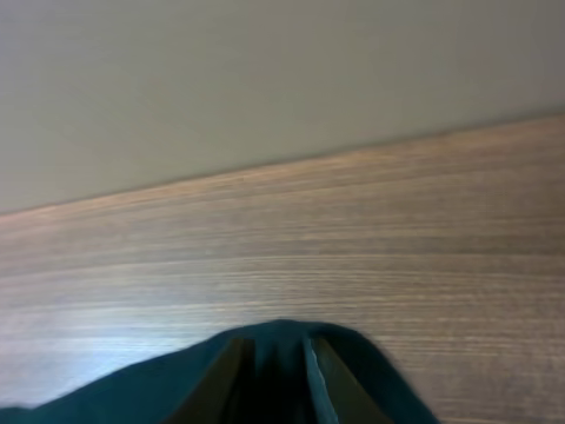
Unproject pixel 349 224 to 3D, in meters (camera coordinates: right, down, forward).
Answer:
(0.052, 0.010, 0.299)

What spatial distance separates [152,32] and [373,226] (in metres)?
0.213

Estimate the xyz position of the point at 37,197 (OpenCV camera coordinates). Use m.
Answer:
(-0.294, -0.018, 0.451)

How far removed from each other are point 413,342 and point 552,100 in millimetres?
211

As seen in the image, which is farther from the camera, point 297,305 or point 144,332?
point 144,332

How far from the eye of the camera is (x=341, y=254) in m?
0.286

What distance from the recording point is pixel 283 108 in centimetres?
31.4

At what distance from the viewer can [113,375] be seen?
29.0cm

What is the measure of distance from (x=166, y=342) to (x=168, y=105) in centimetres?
19.1

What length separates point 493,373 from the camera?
211mm

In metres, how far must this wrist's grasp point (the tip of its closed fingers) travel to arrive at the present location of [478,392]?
0.169

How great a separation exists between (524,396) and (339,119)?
225 mm

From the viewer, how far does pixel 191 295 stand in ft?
1.020

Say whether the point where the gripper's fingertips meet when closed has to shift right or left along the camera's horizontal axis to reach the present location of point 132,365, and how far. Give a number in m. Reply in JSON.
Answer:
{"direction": "left", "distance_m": 0.113}

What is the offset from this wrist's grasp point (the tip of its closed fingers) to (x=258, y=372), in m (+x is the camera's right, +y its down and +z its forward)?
(-0.003, -0.005, -0.025)

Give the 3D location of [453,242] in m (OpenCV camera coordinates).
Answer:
(0.117, 0.021, 0.262)

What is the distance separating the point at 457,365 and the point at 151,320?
0.226 meters

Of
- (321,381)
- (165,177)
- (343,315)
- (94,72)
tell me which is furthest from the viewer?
(165,177)

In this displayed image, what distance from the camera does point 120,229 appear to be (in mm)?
389

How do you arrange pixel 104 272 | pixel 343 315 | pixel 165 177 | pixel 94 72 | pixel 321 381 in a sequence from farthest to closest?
pixel 165 177 → pixel 104 272 → pixel 94 72 → pixel 343 315 → pixel 321 381

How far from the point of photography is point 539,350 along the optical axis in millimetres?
210

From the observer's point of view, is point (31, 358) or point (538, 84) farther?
point (31, 358)

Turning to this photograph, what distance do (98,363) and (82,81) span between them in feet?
0.745

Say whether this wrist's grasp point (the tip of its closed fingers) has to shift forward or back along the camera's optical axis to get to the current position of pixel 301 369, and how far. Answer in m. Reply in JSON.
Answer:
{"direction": "back", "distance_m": 0.024}

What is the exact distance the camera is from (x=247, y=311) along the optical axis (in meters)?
0.285

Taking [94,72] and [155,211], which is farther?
[155,211]

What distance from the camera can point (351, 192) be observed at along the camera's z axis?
1.039 ft
